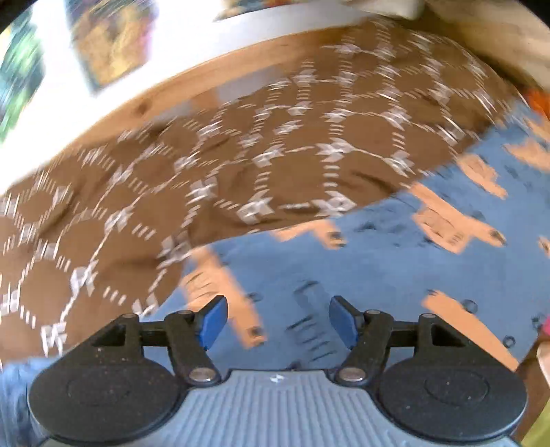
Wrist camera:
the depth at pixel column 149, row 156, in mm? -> approximately 317 mm
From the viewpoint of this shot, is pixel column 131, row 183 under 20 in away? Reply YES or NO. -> YES
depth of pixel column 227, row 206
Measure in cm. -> approximately 24.9 cm
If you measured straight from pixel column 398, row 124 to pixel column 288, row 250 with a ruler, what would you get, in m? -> approximately 0.189 m
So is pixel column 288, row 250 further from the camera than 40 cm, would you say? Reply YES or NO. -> NO
